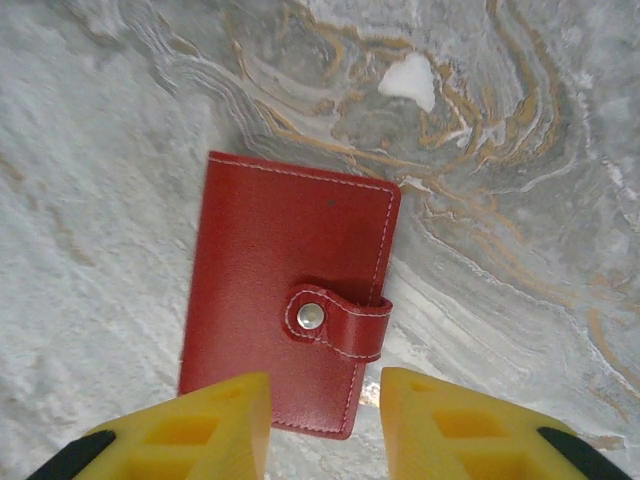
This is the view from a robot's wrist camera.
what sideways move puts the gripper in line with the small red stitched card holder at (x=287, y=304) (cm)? left 1.3
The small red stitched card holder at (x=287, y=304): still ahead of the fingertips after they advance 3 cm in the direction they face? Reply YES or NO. YES.
